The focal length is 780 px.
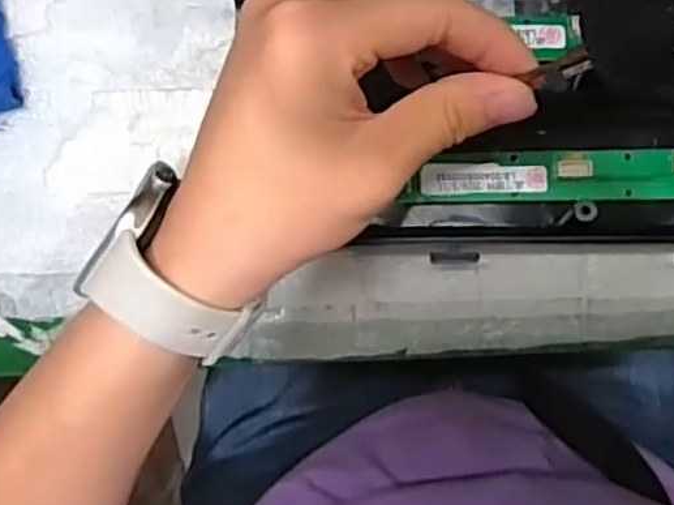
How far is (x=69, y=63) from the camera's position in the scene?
32.3 cm

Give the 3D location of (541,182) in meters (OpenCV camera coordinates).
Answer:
(0.080, -0.027, 0.298)

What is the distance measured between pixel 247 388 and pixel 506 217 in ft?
0.98

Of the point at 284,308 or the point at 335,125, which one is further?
the point at 284,308

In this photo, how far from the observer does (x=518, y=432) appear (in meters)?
0.45

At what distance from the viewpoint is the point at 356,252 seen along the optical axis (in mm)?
321

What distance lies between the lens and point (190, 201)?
23.2cm

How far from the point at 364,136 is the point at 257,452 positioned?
35.2 cm

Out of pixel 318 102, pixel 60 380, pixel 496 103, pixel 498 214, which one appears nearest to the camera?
pixel 318 102

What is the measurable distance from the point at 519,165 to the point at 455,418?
209 millimetres

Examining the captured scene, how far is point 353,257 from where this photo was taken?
0.32 m

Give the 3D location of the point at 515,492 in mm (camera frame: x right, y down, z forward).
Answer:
(79, 105, 354)

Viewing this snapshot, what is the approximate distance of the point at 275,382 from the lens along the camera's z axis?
0.55m

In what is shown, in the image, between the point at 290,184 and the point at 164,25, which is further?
the point at 164,25

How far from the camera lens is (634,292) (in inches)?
12.31

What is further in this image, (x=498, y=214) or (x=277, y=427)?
(x=277, y=427)

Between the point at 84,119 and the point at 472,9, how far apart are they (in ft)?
0.58

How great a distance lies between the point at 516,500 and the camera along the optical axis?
349 millimetres

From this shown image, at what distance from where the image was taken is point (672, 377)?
1.758 ft

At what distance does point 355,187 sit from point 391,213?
0.09 metres

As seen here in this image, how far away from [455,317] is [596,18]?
0.16 m

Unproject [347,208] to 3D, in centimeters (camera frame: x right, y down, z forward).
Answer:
(0.3, -1.3, 22.5)

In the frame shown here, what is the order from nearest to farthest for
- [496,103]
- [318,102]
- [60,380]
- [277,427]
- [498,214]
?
[318,102]
[496,103]
[60,380]
[498,214]
[277,427]
